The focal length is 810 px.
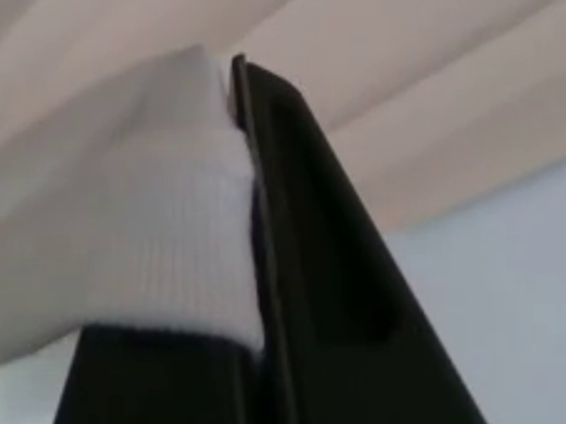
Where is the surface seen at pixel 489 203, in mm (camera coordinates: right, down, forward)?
(257, -15, 1093)

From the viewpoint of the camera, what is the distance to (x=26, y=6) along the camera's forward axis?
758 millimetres

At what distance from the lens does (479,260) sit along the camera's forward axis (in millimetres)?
1084

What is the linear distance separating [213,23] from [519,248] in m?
0.490

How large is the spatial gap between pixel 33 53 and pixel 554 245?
2.098 ft

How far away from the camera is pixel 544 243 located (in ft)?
3.378

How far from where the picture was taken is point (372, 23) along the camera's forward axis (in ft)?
2.622

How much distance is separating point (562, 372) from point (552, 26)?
0.391 meters

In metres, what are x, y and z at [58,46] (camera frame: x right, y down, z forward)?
(-0.234, -0.172, 0.816)

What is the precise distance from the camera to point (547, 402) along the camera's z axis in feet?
3.209

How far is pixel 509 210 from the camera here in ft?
3.514

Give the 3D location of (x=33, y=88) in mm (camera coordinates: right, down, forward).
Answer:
(-281, -138, 881)

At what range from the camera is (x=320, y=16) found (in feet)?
2.584

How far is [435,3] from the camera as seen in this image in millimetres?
779

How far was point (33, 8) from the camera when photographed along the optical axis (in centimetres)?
75.8
